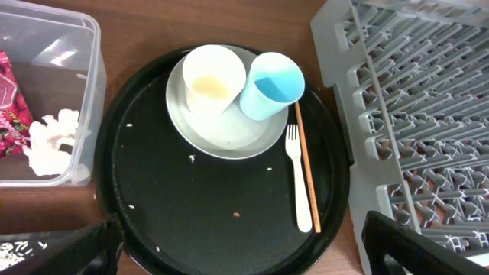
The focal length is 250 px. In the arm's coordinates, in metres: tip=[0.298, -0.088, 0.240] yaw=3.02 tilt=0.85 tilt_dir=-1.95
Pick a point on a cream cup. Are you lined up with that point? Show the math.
Cream cup: at (212, 76)
Where the gripper would land, going straight down: (189, 228)
Gap right in the picture ≈ 0.011 m
Gap up in the picture ≈ 0.202 m
Picture right, in the arm's axes = (cos(yaw), sin(yaw)) = (cos(3.02), sin(3.02)) = (-0.993, 0.121)
Picture up, in the arm's axes = (-sin(yaw), cos(yaw)) = (-0.121, -0.993)
Move = gap right × picture right + gap up × picture up = 0.011 × (-0.993, 0.121) + 0.202 × (-0.121, -0.993) = (-0.035, -0.199) m
Target = tip + move = (0.298, -0.088) + (-0.035, -0.199) = (0.263, -0.287) m
Length of the move = √((-0.035)² + (-0.199)²) = 0.202 m
Lined up (within 0.02 m)? 0.202 ≥ 0.02, so no
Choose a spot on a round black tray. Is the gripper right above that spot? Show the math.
Round black tray: at (191, 206)
Where the gripper would land, going straight down: (189, 228)
Gap right in the picture ≈ 0.000 m
Gap up in the picture ≈ 0.027 m
Picture right, in the arm's axes = (cos(yaw), sin(yaw)) = (cos(3.02), sin(3.02)) = (-0.993, 0.121)
Picture up, in the arm's axes = (-sin(yaw), cos(yaw)) = (-0.121, -0.993)
Move = gap right × picture right + gap up × picture up = 0.000 × (-0.993, 0.121) + 0.027 × (-0.121, -0.993) = (-0.003, -0.027) m
Target = tip + move = (0.298, -0.088) + (-0.003, -0.027) = (0.295, -0.115) m
Length of the move = √((-0.003)² + (-0.027)²) = 0.027 m
Lined up (within 0.02 m)? 0.027 ≥ 0.02, so no
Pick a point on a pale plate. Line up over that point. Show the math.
Pale plate: at (228, 134)
Where the gripper would land, going straight down: (189, 228)
Gap right in the picture ≈ 0.046 m
Gap up in the picture ≈ 0.134 m
Picture right, in the arm's axes = (cos(yaw), sin(yaw)) = (cos(3.02), sin(3.02)) = (-0.993, 0.121)
Picture up, in the arm's axes = (-sin(yaw), cos(yaw)) = (-0.121, -0.993)
Move = gap right × picture right + gap up × picture up = 0.046 × (-0.993, 0.121) + 0.134 × (-0.121, -0.993) = (-0.062, -0.127) m
Target = tip + move = (0.298, -0.088) + (-0.062, -0.127) = (0.236, -0.215) m
Length of the move = √((-0.062)² + (-0.127)²) = 0.141 m
Lined up before moving (within 0.02 m)? 0.141 ≥ 0.02, so no
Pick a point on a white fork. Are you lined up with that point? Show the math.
White fork: at (300, 183)
Where the gripper would land, going straight down: (189, 228)
Gap right in the picture ≈ 0.158 m
Gap up in the picture ≈ 0.065 m
Picture right, in the arm's axes = (cos(yaw), sin(yaw)) = (cos(3.02), sin(3.02)) = (-0.993, 0.121)
Picture up, in the arm's axes = (-sin(yaw), cos(yaw)) = (-0.121, -0.993)
Move = gap right × picture right + gap up × picture up = 0.158 × (-0.993, 0.121) + 0.065 × (-0.121, -0.993) = (-0.165, -0.045) m
Target = tip + move = (0.298, -0.088) + (-0.165, -0.045) = (0.133, -0.133) m
Length of the move = √((-0.165)² + (-0.045)²) = 0.171 m
Lined up (within 0.02 m)? 0.171 ≥ 0.02, so no
